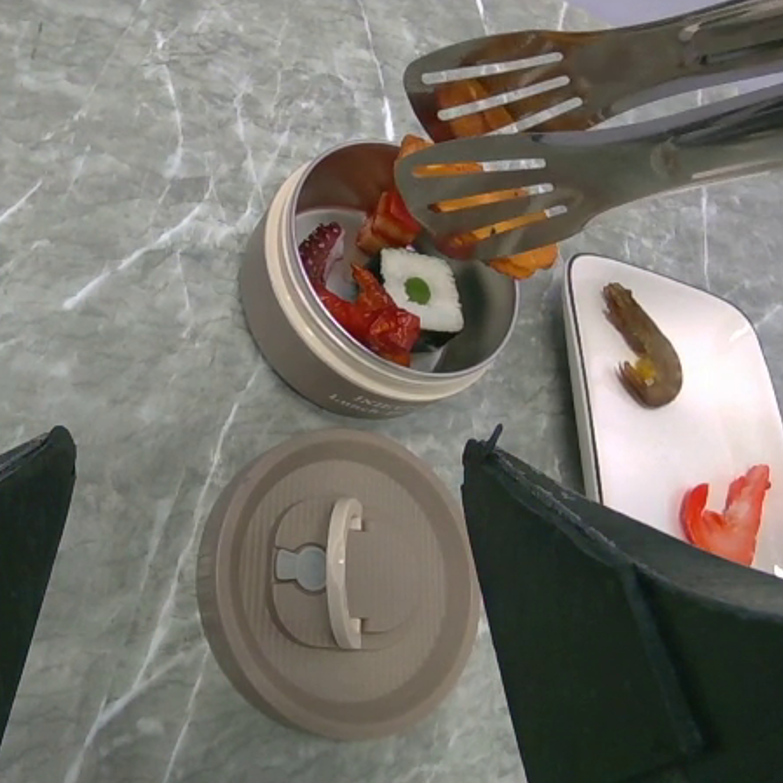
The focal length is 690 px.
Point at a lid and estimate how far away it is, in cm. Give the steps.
Pixel: (339, 597)
Opposite edges: (303, 437), (369, 736)
Apparent span = sqrt((369 - 303)**2 + (736 - 437)**2) = 306 px
Physical span ~ 11.2 cm
Distance from the camera = focal length * physical span / apparent span = 690 * 11.2 / 306 = 25.3 cm
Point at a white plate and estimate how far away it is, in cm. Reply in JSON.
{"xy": [646, 457], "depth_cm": 36.3}
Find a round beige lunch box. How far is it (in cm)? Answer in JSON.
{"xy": [326, 367], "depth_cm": 26.2}
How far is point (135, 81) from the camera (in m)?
0.32
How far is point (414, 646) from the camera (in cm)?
26.5
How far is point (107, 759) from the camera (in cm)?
22.1
